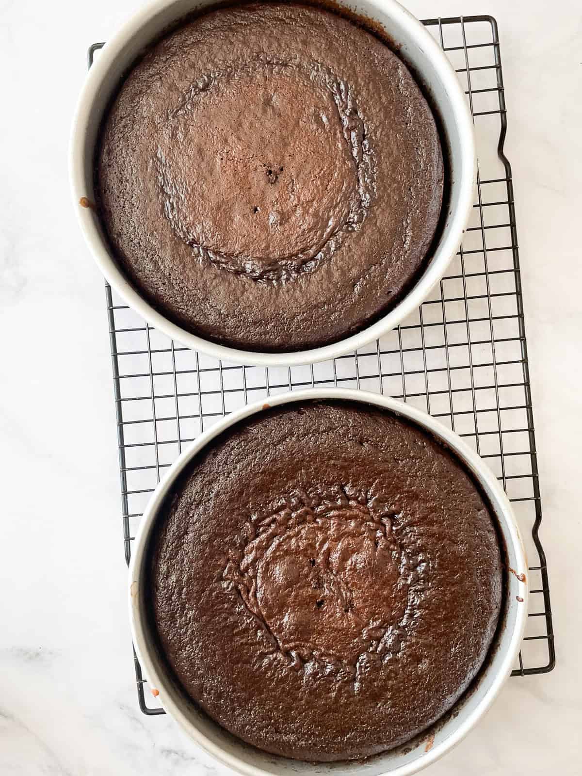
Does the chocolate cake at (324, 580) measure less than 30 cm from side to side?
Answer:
yep
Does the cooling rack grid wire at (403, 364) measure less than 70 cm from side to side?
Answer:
yep
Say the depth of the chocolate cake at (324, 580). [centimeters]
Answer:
roughly 57.4 cm
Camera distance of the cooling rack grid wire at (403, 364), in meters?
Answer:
roughly 0.650 m
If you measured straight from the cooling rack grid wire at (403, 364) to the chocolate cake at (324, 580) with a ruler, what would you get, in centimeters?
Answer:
roughly 15.2 cm
